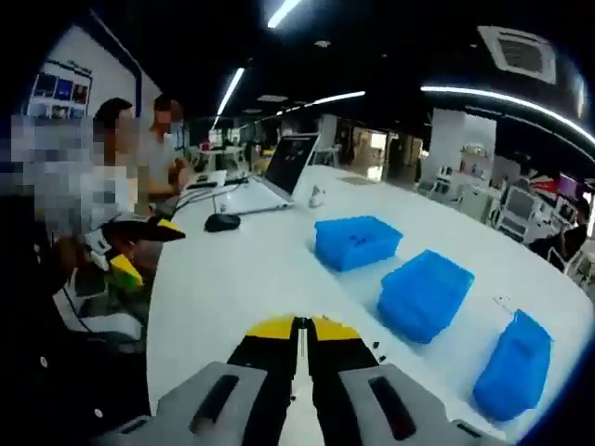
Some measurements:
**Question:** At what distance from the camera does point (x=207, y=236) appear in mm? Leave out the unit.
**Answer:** 450

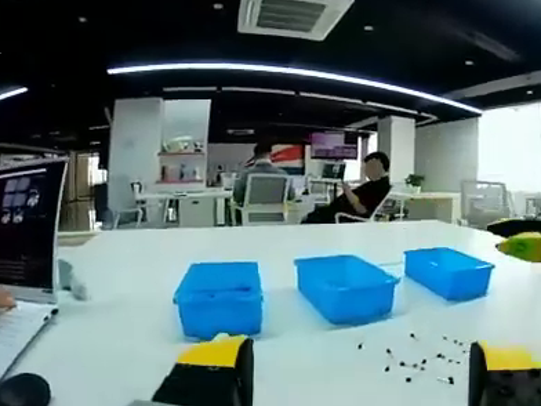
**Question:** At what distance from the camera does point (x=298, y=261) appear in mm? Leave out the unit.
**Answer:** 519

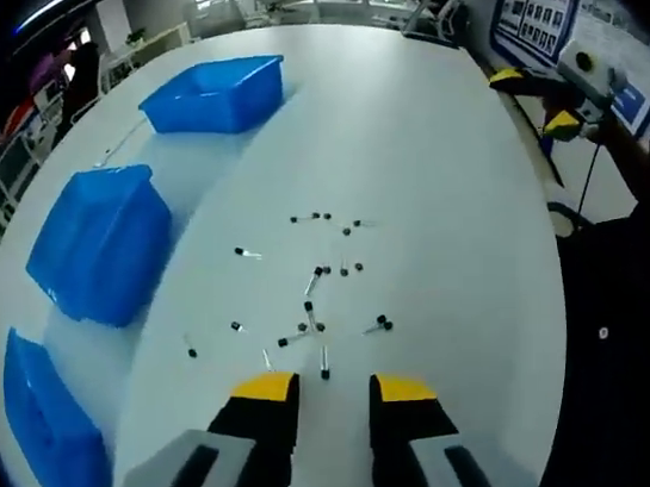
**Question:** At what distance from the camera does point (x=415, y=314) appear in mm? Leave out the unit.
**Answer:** 143

